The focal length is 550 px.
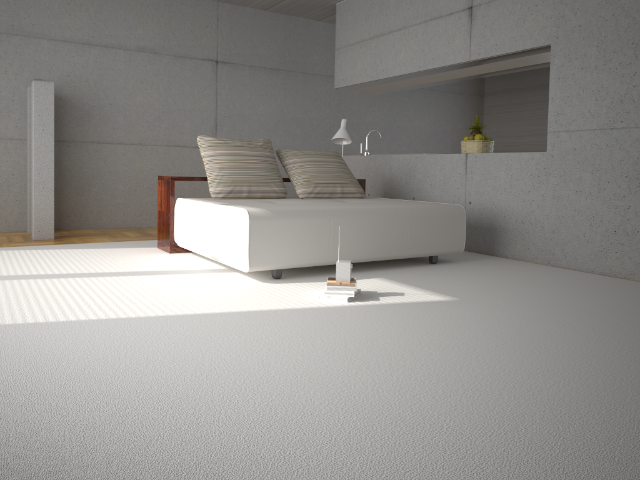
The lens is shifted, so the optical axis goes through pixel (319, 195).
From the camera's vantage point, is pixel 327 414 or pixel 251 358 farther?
pixel 251 358

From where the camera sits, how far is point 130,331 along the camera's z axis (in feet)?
8.76

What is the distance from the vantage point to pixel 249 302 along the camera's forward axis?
331 centimetres

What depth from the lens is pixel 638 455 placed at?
1580 mm

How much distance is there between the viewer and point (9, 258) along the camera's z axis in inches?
184

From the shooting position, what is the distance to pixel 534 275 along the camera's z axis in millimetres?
4418

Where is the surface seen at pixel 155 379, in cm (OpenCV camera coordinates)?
(-62, 69, 207)

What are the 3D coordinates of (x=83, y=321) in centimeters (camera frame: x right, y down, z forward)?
(-121, 64, 282)

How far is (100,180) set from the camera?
704 centimetres

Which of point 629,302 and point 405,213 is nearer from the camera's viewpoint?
point 629,302

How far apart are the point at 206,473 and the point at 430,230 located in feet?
11.5

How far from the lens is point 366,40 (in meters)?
7.17

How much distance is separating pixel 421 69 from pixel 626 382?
15.3 ft

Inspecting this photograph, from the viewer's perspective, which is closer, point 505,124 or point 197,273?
point 197,273

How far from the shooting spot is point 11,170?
650 centimetres

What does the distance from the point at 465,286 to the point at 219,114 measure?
16.3 ft

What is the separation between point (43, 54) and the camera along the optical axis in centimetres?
662

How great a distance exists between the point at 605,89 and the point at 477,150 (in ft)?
5.50

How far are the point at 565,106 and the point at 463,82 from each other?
5821mm

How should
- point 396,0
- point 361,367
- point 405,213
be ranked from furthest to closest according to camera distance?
point 396,0
point 405,213
point 361,367

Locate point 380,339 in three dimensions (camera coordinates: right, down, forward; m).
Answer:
(0.29, 0.68, 2.63)

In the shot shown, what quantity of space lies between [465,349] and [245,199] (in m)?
3.06

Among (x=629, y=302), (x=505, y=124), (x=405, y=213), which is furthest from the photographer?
(x=505, y=124)
